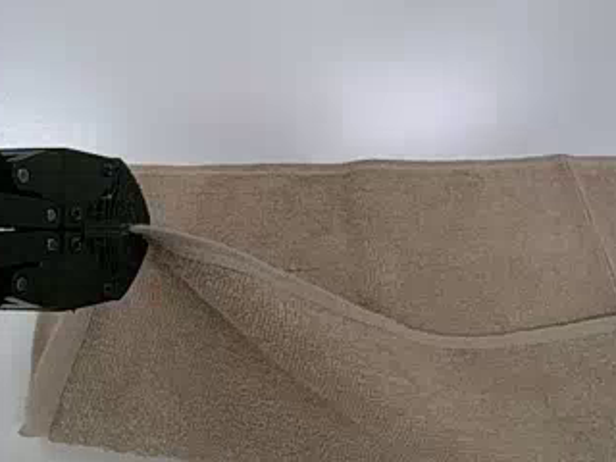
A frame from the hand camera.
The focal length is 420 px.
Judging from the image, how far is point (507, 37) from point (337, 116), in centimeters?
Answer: 19.9 centimeters
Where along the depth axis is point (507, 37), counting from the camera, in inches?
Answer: 17.5 inches
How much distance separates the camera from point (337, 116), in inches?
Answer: 16.9 inches
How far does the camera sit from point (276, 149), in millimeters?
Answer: 425 millimeters
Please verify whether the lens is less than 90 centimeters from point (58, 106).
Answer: yes
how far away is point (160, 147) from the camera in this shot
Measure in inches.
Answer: 16.4 inches
